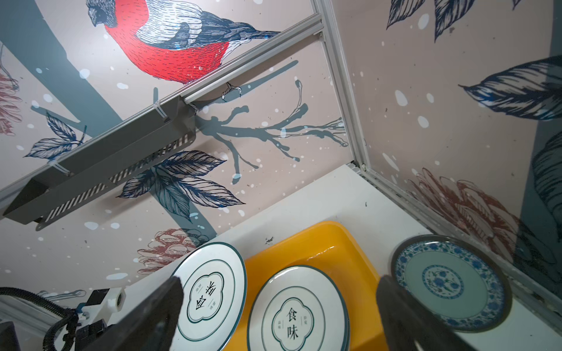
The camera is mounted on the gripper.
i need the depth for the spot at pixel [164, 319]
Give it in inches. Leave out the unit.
3
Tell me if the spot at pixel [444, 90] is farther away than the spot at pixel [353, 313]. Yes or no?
no
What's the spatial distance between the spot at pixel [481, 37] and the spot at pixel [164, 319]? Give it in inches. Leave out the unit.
15
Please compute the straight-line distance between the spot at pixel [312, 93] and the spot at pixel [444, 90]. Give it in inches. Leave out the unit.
14
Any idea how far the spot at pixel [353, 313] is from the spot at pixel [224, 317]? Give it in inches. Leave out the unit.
9
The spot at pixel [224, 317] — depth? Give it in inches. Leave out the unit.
12
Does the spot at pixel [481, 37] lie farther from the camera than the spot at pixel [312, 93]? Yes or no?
no
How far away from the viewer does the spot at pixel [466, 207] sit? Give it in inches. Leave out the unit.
15
